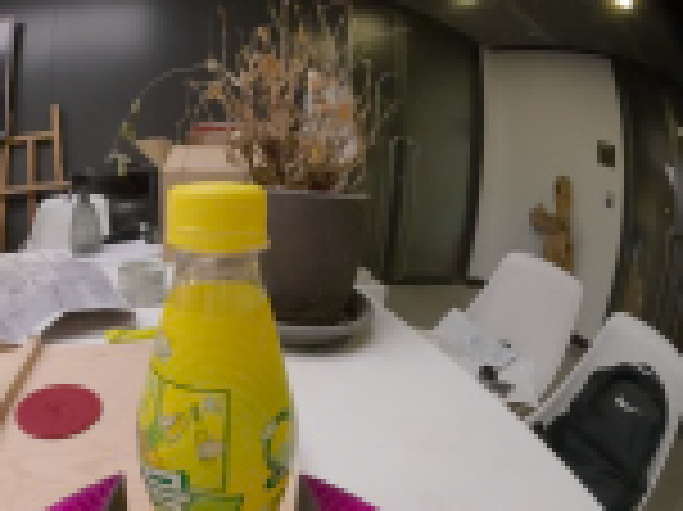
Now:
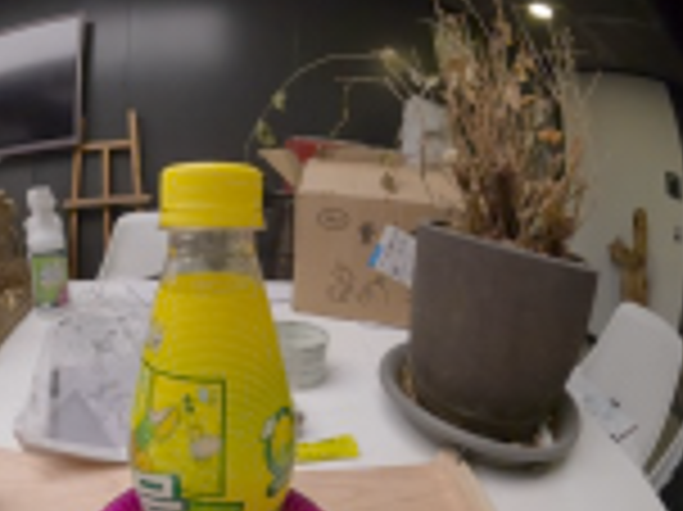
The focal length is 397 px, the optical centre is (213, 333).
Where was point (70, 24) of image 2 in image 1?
[2, 26]
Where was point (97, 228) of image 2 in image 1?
[22, 213]
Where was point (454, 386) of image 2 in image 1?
hidden
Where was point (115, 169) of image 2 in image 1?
[39, 159]
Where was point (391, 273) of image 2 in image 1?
hidden
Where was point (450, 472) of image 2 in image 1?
hidden
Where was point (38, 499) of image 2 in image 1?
out of view
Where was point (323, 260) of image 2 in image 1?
hidden
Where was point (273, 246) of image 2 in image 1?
hidden
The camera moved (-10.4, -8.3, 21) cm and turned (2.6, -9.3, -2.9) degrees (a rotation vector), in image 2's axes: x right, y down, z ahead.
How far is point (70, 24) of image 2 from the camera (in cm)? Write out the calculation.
Match in image 1: (2, 26)
Lens distortion: too large to triangulate
Depth by eye ≈ 172.3 cm
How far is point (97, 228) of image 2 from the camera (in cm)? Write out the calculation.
Match in image 1: (22, 213)
Lens distortion: too large to triangulate
Depth by eye ≈ 226.9 cm
